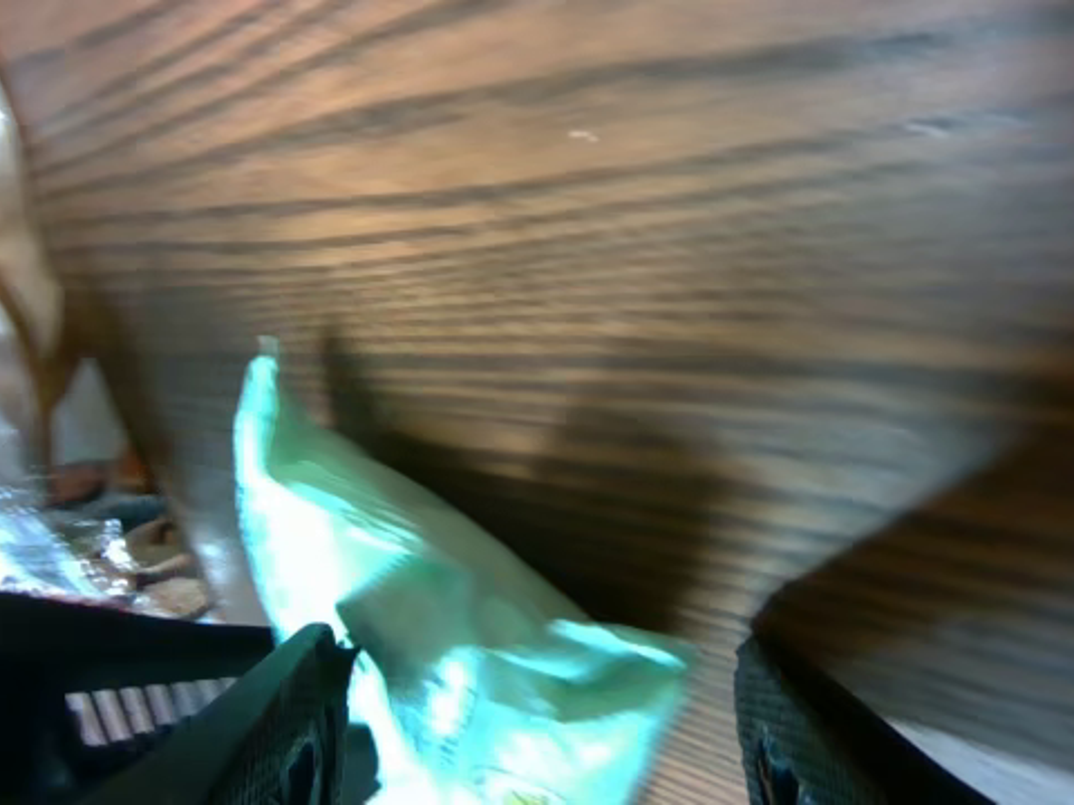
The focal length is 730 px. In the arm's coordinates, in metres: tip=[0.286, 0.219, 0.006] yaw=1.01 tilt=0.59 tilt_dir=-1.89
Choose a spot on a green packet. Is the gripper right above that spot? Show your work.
Green packet: at (513, 696)
Where the gripper would land: (558, 665)
Error right in the image ≈ -0.003 m
Error up in the image ≈ -0.002 m
Image right, in the arm's axes = (cos(yaw), sin(yaw)) = (cos(1.01), sin(1.01)) = (0.532, 0.847)
Image up, in the arm's axes = (-sin(yaw), cos(yaw)) = (-0.847, 0.532)
Move = error right × image right + error up × image up = -0.003 × (0.532, 0.847) + (-0.002) × (-0.847, 0.532) = (0.000, -0.004) m
Target = tip + move = (0.286, 0.219) + (0.000, -0.004) = (0.286, 0.215) m
Distance to move = √(0.000² + (-0.004)²) = 0.004 m
Lined up (within 0.02 m)? 0.004 < 0.02, so yes
